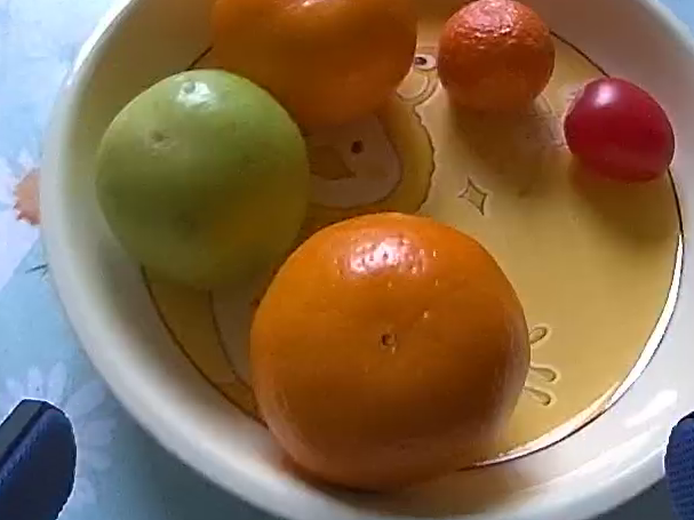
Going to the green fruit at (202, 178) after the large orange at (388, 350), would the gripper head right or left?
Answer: left
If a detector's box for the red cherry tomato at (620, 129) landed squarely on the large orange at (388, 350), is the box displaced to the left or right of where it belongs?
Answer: left
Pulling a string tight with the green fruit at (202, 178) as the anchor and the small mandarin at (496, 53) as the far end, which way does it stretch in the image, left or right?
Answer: right
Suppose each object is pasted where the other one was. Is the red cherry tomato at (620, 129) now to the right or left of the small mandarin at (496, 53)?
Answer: left
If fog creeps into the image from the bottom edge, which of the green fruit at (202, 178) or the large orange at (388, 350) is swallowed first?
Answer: the large orange
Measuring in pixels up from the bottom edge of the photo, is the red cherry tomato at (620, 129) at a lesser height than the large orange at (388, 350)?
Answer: no
